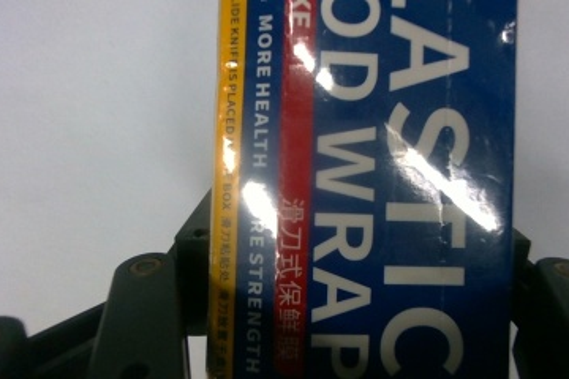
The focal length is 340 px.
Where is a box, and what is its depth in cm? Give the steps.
Location: (362, 256)
Edges: (214, 189), (511, 189)
Apparent size = 511 - 214 = 297 px
Real size: about 4.8 cm
Distance = focal length * real size / apparent size = 340 * 4.8 / 297 = 5.5 cm
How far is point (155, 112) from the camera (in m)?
0.122
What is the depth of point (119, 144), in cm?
12.2
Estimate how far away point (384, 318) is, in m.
0.054
